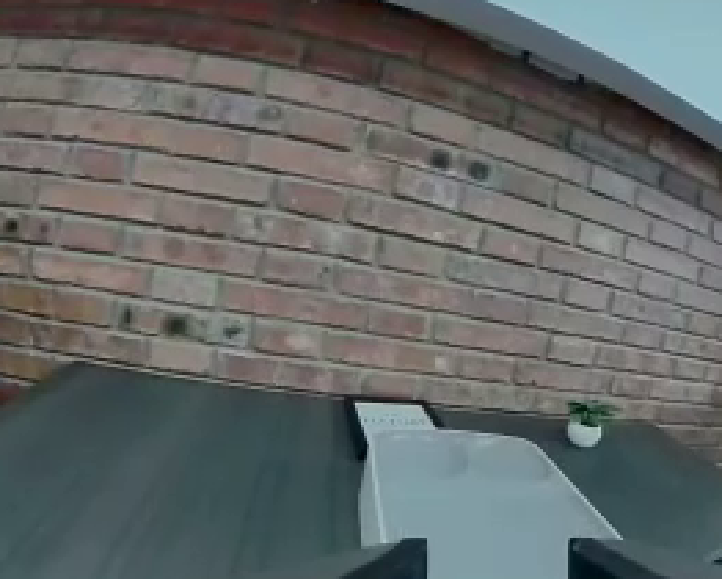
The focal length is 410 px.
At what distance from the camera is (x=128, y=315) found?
0.702 m

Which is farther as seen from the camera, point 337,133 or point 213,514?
point 337,133

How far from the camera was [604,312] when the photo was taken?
73.4 centimetres

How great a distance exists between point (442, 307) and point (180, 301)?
43.6cm

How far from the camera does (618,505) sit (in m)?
0.425

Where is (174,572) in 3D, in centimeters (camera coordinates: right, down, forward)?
(-16.4, 21.8, 29.9)

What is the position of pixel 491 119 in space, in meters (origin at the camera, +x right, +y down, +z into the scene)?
(0.212, -0.301, 0.685)

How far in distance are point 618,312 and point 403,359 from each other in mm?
452

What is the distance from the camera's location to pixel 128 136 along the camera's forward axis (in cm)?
67.1

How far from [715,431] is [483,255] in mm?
823

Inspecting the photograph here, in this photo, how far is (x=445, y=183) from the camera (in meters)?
0.697

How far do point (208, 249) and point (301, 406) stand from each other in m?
0.290

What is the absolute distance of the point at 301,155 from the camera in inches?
26.93

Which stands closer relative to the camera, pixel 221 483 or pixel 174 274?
pixel 221 483

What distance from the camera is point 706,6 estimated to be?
1.736 feet

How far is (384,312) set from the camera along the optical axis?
718mm

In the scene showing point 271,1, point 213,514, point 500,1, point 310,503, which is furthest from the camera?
point 271,1

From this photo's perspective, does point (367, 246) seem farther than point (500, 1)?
Yes

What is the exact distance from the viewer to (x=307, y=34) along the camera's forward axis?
0.661 meters

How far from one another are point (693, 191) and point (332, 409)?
0.861m

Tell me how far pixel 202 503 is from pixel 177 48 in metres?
0.662

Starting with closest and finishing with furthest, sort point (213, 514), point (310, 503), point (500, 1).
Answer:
point (213, 514), point (310, 503), point (500, 1)

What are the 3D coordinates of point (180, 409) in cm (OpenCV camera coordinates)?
(-26.4, 16.3, 59.5)
